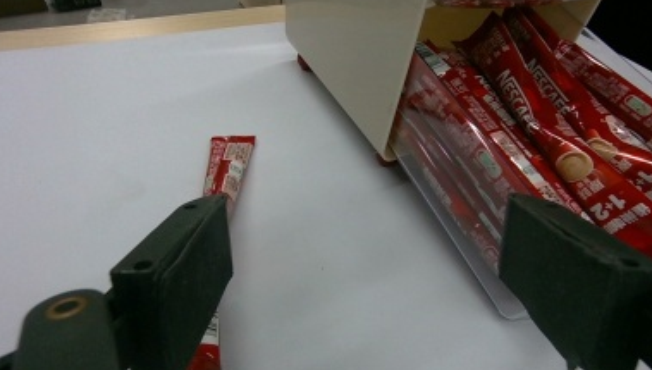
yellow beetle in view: No.
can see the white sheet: Yes.
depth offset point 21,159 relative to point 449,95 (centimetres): 5.6
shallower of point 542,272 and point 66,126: point 542,272
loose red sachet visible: Yes.
